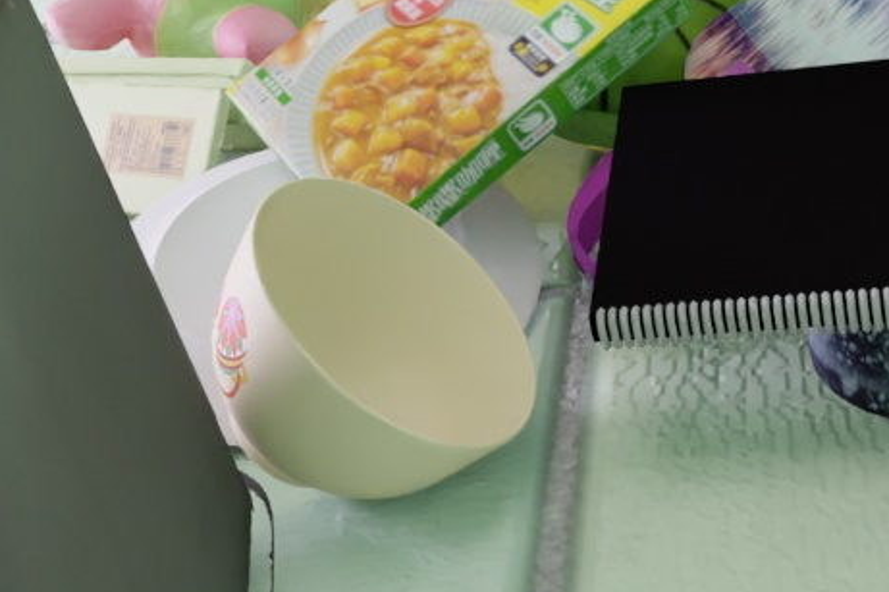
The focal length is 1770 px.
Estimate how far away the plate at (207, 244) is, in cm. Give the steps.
Opposite edges: (185, 348), (520, 205)
Actual span ≈ 15.0 cm
Span in the image = √((520 − 185)² + (348 − 205)²) = 364 px
Distance = focal length × actual span ÷ span in the image = 1770 × 15.0 ÷ 364 = 72.9 cm
